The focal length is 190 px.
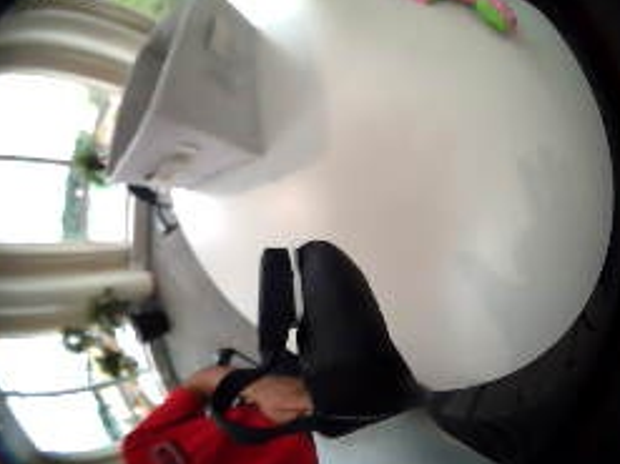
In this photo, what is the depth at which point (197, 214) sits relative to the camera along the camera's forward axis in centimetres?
29.1

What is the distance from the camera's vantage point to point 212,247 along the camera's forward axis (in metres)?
0.279

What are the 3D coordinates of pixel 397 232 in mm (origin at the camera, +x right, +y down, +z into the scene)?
(83, 2, 183)

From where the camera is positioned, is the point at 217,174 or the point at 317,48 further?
the point at 217,174

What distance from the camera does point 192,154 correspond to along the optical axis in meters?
0.180

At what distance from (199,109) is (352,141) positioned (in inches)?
6.30

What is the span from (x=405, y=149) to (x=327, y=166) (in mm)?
81

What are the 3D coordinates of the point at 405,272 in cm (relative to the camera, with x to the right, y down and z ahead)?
(9.1, 3.9, 18.3)

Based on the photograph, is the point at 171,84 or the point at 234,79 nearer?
the point at 171,84

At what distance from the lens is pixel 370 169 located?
187 mm

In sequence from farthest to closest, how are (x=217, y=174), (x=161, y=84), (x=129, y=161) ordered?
(x=217, y=174) > (x=129, y=161) > (x=161, y=84)

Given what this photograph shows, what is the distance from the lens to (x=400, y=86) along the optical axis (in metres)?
0.165

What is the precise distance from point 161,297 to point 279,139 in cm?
197.7

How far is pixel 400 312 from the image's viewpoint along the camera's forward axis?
0.185m

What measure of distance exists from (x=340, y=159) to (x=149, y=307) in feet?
7.079

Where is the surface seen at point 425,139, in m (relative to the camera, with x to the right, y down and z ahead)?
(0.116, -0.081, 0.165)

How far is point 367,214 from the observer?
0.631ft

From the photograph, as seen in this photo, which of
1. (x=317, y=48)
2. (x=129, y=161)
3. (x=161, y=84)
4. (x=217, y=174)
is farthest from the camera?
(x=217, y=174)

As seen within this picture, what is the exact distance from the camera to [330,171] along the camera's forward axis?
20.3 centimetres

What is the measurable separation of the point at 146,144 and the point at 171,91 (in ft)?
0.194

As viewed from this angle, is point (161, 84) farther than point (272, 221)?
No

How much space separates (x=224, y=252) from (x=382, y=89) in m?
0.292

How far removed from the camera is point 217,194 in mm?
269
